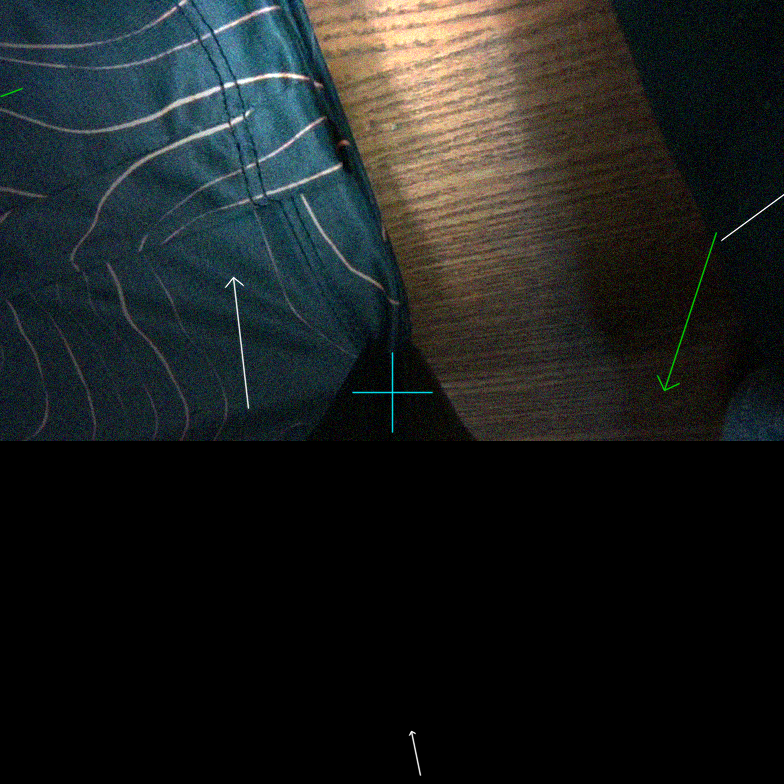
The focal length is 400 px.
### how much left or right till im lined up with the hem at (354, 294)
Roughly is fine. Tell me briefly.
Something like 8 millimeters to the left.

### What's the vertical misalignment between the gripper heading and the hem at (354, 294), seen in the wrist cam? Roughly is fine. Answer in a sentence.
The hem at (354, 294) is 16 millimeters up.

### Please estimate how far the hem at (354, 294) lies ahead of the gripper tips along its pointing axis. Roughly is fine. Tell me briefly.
About 6 millimeters.

